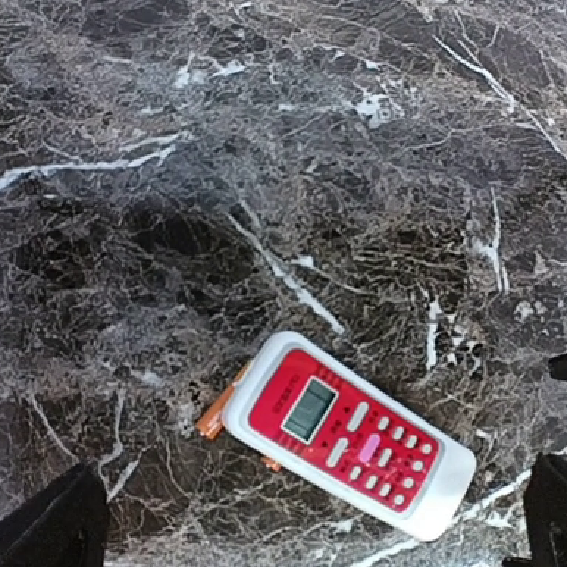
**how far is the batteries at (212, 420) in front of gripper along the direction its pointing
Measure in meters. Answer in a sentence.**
The batteries at (212, 420) are 0.098 meters ahead.

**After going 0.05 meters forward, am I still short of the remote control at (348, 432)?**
Yes.

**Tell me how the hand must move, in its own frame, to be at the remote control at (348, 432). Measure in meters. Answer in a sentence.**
You'd move 0.016 meters to the right, 0.085 meters down and 0.097 meters forward.

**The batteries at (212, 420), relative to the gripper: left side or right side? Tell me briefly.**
Left, judging by the image.

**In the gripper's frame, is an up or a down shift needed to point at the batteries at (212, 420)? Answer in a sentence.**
In the tool frame, the vertical direction toward the batteries at (212, 420) is down.

